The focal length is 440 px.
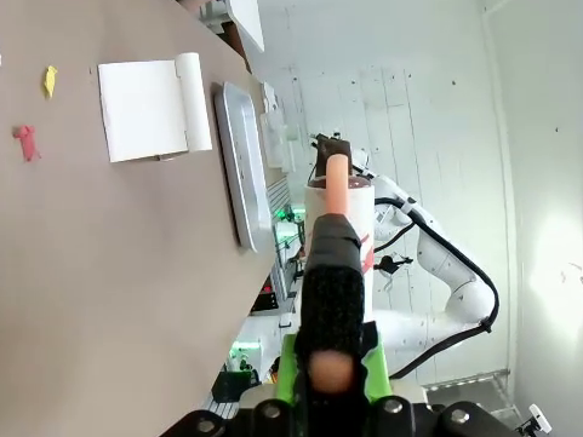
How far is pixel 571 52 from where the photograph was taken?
230.1 centimetres

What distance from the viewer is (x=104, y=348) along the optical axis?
35.5 cm

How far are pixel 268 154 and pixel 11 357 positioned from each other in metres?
2.157

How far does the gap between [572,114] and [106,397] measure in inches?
121.07

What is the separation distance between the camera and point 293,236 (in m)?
2.304

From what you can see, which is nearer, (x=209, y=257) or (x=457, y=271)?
(x=209, y=257)

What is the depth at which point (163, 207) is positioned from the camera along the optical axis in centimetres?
53.6

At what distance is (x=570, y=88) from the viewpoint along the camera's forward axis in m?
2.421

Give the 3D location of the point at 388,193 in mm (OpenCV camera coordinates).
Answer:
(271, -71, 1209)

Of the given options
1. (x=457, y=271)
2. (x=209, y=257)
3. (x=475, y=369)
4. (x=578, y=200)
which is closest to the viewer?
(x=209, y=257)

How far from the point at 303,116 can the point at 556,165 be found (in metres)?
2.224

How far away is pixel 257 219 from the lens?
3.645ft

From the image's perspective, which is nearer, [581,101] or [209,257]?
[209,257]

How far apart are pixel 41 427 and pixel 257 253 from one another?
2.582 ft

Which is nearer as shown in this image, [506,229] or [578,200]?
[578,200]

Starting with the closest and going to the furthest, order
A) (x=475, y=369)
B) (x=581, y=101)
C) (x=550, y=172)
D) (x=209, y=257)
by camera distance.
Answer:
(x=209, y=257) → (x=581, y=101) → (x=550, y=172) → (x=475, y=369)

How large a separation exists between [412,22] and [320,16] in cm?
84.7

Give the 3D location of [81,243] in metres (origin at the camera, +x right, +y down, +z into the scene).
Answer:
(-0.180, 0.022, 0.349)

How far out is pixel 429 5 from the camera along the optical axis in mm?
3580

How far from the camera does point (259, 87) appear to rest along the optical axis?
8.069ft

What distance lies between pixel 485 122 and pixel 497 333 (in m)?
2.185

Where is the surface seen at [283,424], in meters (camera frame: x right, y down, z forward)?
(-0.002, 0.049, 0.097)

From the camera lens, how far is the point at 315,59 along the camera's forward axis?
150.72 inches
